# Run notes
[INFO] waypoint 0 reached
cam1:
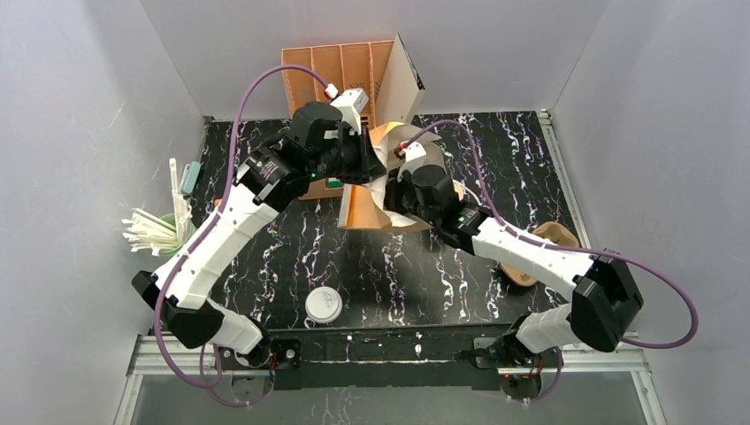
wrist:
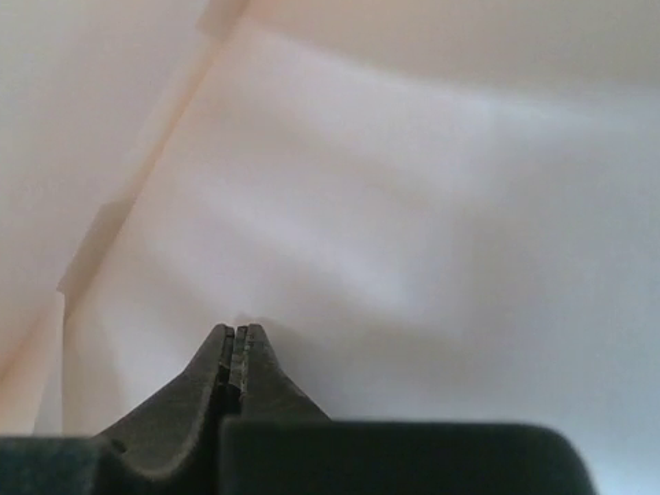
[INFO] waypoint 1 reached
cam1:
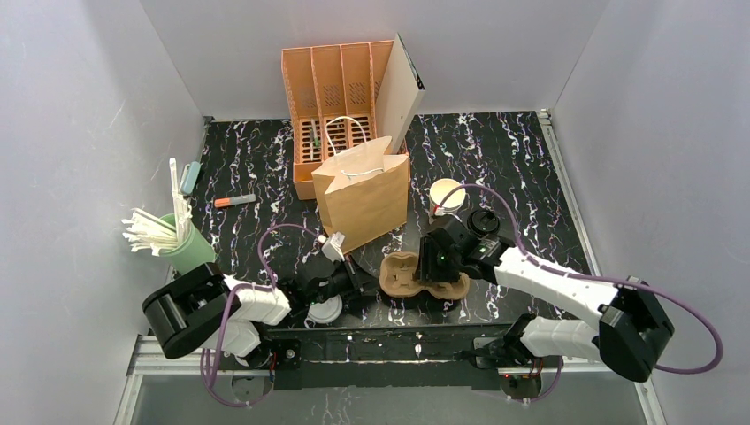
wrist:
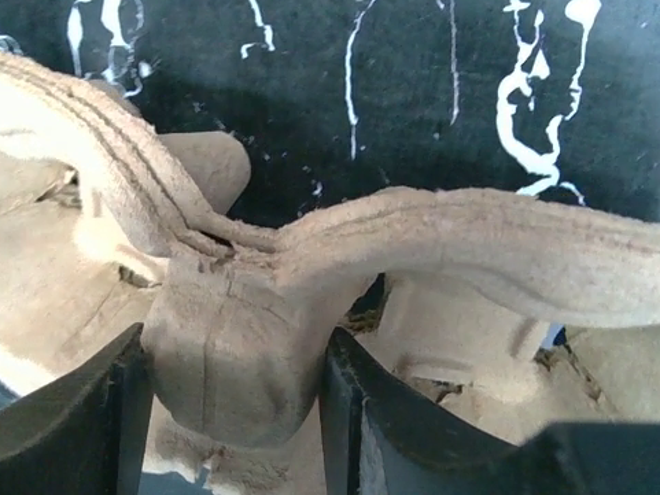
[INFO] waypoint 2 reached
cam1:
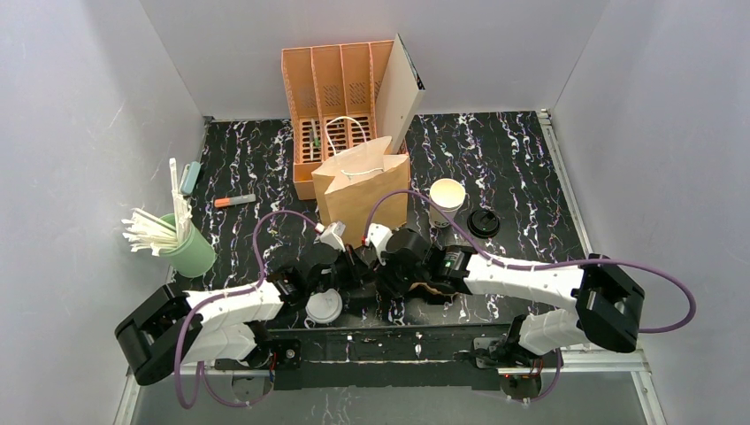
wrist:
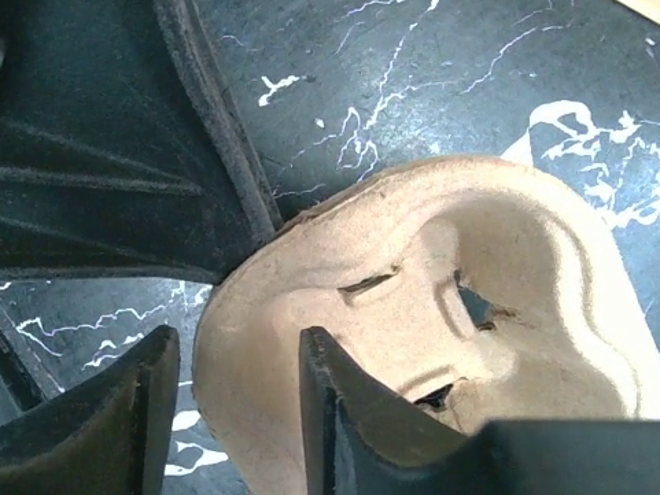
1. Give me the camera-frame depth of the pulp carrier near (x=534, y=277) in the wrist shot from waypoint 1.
113 millimeters
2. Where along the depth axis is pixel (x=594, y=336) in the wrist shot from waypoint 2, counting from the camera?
148 millimeters
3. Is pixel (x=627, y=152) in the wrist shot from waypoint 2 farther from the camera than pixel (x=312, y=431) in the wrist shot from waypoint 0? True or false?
True
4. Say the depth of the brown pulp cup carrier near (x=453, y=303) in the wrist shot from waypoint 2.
185 millimeters
